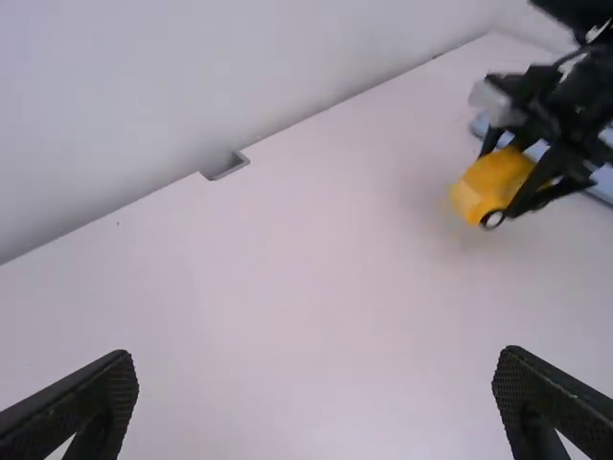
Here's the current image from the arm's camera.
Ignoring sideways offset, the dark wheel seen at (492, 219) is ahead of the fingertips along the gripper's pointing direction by 11.3 inches.
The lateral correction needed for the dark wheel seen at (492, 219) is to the right.
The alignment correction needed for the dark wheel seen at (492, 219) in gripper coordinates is 7.3 inches right and 3.4 inches down.
